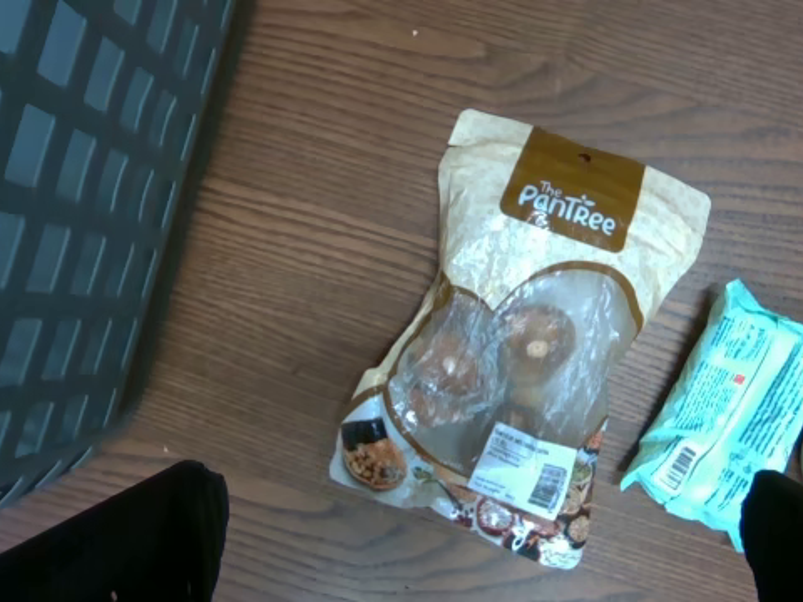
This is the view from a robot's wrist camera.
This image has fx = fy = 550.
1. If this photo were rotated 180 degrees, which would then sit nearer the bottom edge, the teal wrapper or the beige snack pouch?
The beige snack pouch.
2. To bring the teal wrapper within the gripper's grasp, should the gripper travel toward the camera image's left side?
No.
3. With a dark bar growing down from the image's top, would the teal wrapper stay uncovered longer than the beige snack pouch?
Yes.
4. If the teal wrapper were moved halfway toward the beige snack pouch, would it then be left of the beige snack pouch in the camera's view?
No.
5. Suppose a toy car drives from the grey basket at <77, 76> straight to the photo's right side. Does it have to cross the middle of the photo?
Yes.
